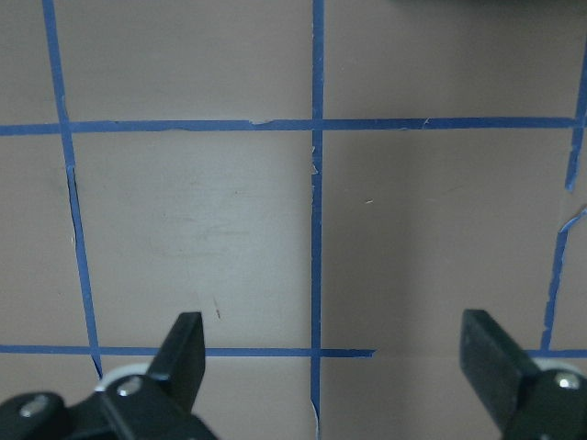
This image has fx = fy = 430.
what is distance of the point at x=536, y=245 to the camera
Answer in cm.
roughly 41.4 cm
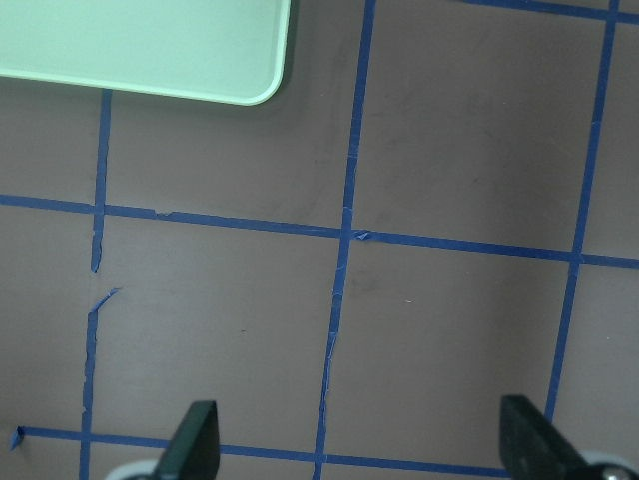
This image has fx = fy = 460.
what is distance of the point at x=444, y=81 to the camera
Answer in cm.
roughly 44.8 cm
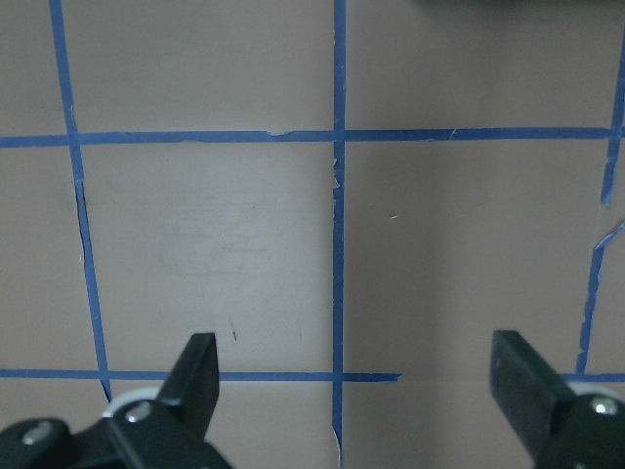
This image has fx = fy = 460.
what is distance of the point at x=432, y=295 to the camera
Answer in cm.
roughly 43.2 cm
